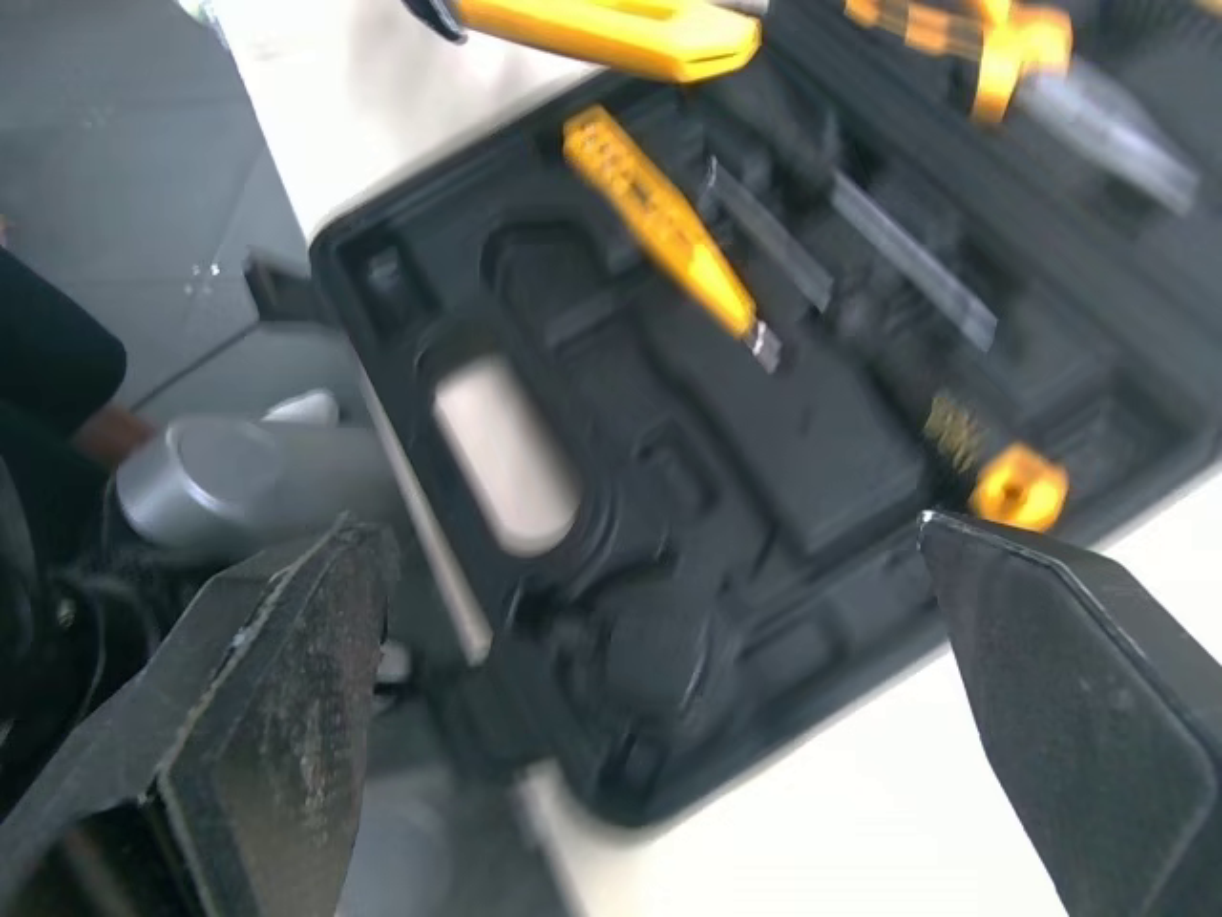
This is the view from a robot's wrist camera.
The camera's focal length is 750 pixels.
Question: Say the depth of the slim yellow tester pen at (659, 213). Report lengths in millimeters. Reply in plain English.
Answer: The slim yellow tester pen at (659, 213) is at a depth of 250 mm.

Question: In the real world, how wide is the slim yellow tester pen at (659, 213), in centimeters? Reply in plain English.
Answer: The physical width of the slim yellow tester pen at (659, 213) comes out to 2.0 cm.

